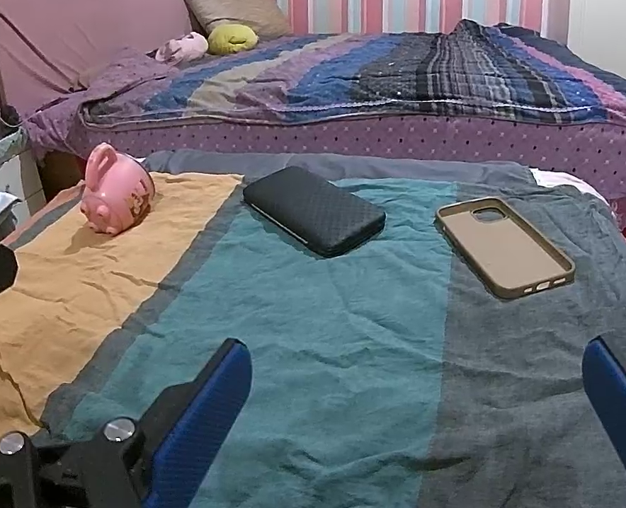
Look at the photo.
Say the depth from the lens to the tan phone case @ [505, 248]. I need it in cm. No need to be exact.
35 cm.
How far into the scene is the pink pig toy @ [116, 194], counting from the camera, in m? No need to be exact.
0.44 m.
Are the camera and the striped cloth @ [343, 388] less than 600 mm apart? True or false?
True.
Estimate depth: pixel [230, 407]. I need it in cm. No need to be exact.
11 cm.
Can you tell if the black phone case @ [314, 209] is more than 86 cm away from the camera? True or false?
False.
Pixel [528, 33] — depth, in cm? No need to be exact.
215 cm.
